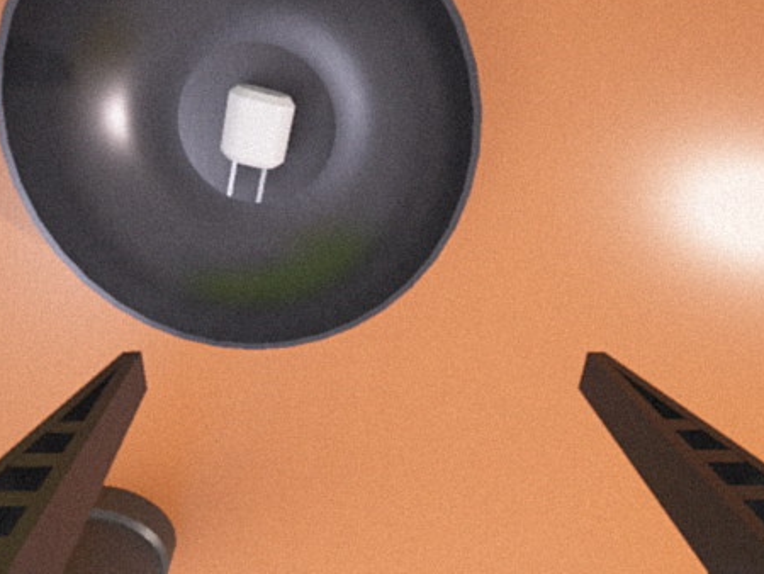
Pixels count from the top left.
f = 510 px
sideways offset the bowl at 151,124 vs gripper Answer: 0.082 m to the left
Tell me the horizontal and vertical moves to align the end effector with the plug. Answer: 0.034 m to the left, 0.029 m up
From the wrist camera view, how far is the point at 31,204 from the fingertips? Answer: 0.154 m
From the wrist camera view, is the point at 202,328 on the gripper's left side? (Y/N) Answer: Y
